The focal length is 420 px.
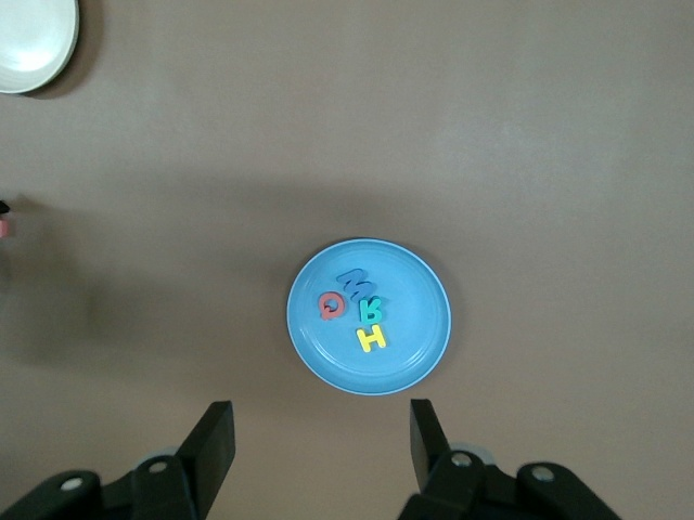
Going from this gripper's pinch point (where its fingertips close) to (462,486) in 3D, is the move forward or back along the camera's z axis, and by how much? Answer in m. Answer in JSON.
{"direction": "back", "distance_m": 0.065}

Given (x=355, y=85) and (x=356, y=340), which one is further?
(x=356, y=340)

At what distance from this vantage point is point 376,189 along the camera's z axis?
49.6 cm

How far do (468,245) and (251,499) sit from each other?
479 millimetres

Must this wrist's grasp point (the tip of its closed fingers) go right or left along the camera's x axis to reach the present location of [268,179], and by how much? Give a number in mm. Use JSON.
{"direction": "left", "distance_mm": 88}

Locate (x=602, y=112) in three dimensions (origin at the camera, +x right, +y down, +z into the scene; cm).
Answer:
(27.0, -16.0, 44.4)

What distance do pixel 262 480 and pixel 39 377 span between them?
371mm

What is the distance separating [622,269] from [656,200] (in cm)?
8.1

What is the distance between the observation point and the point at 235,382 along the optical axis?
1.887ft

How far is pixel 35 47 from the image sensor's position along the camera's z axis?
0.52 meters

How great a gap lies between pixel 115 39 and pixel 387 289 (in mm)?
451

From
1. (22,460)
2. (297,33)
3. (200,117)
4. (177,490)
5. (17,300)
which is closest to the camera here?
(177,490)

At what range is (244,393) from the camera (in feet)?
1.89

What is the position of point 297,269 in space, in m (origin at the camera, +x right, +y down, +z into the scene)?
(-0.065, 0.009, 0.530)

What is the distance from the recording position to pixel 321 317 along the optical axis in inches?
20.85

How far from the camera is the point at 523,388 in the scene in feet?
1.69

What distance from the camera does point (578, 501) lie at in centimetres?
9.3

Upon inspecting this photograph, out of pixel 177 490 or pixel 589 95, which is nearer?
pixel 177 490

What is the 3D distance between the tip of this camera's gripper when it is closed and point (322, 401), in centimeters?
41.8

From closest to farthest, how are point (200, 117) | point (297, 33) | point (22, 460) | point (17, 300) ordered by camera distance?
1. point (297, 33)
2. point (200, 117)
3. point (17, 300)
4. point (22, 460)

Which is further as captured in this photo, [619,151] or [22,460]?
[22,460]

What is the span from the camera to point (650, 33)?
0.42m

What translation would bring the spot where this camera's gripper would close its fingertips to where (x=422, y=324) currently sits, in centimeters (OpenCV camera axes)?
(10.0, 1.7, 34.9)

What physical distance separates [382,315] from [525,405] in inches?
8.35

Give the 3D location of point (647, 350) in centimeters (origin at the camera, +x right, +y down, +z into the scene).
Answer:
(34.8, 10.4, 48.4)

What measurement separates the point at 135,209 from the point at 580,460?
656mm

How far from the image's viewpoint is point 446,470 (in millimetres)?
106
